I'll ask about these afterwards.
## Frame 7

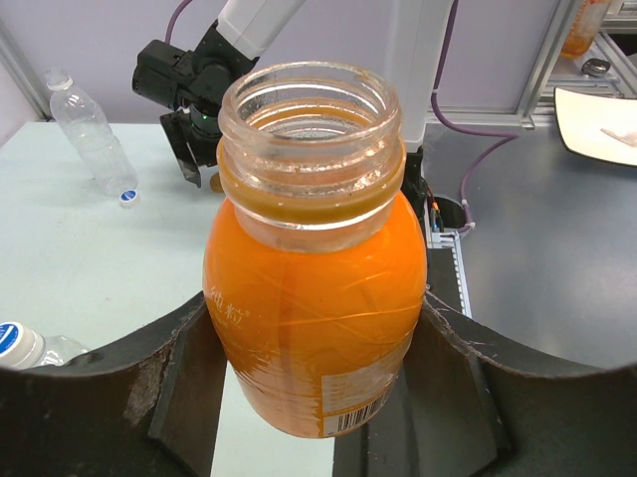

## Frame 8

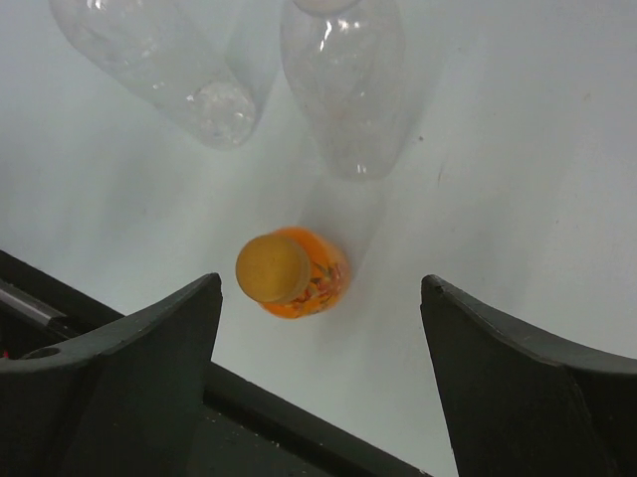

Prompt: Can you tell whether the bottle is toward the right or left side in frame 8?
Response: Left

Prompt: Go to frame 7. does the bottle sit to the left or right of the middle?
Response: Left

